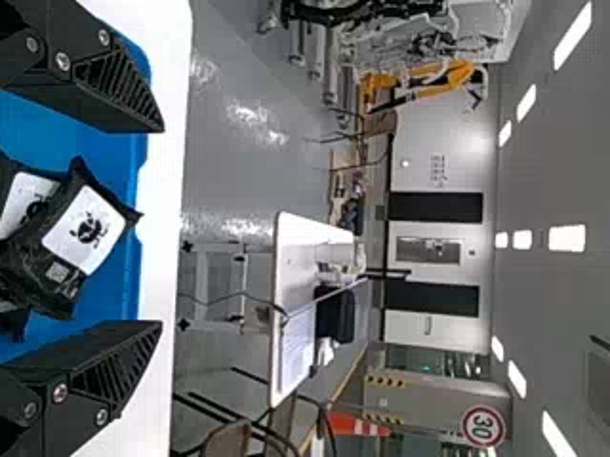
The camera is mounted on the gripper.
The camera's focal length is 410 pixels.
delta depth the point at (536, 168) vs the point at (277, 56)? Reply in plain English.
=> 9.3 ft.
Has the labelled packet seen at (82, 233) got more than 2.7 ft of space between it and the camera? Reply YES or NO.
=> NO.
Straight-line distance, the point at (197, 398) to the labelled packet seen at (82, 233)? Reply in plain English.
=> I get 6.3 ft.
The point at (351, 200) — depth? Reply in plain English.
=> The camera is 17.7 ft from the point at (351, 200).
